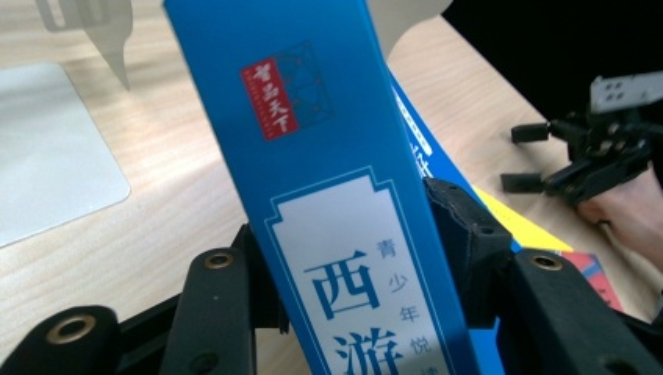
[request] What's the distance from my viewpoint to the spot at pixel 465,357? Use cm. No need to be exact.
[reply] 7cm.
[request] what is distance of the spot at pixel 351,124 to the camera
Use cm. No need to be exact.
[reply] 6cm.
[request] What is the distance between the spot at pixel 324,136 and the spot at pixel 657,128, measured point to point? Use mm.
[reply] 379mm.
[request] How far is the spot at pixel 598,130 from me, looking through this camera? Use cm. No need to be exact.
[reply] 32cm.
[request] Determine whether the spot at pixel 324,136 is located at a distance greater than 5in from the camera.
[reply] No.
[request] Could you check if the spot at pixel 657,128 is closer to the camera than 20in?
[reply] Yes.
